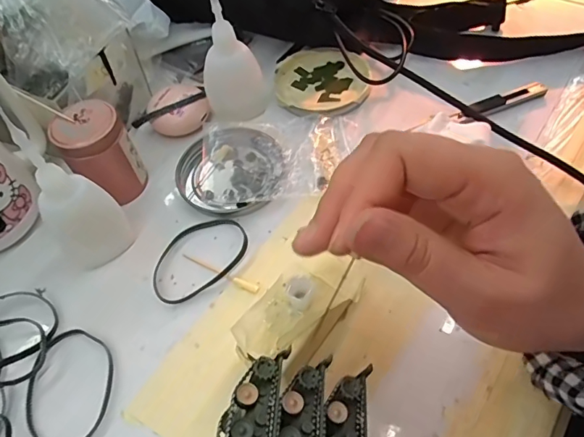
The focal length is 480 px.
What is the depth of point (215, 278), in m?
0.313
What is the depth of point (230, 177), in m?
0.342
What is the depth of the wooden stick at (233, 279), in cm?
30.8
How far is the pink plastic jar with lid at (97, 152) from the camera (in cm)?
33.2
